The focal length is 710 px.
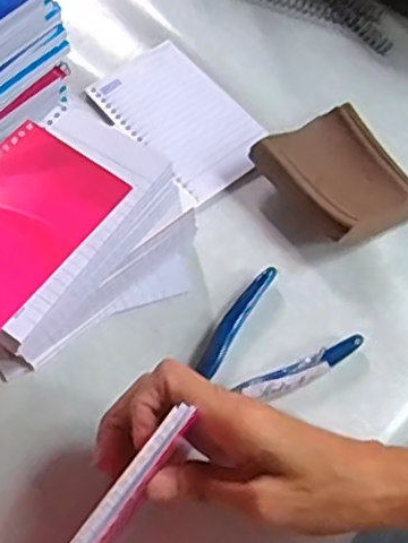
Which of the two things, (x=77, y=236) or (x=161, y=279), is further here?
(x=161, y=279)

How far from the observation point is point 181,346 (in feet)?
1.42

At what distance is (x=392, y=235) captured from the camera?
48.1cm

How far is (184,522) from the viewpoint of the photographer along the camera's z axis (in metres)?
0.39

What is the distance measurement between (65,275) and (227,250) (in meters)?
0.14

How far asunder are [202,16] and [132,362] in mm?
297

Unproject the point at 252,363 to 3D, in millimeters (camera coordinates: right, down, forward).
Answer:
(27, 54, 428)

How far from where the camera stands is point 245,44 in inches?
21.38

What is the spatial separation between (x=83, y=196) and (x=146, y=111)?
0.501 feet

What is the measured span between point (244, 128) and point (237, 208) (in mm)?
66

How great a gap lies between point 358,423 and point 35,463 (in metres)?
0.18

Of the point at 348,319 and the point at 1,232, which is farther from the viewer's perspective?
the point at 348,319

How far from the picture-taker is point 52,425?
0.40 metres

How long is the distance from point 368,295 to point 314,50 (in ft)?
0.67

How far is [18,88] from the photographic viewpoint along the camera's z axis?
45.2cm

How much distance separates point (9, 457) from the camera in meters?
0.39

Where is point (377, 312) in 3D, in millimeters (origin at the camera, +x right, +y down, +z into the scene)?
(105, 24, 451)

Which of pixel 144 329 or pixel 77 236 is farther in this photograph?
pixel 144 329

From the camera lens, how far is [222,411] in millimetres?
339

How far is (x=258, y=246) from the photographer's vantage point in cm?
46.5

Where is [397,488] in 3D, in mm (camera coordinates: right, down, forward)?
(86, 98, 341)
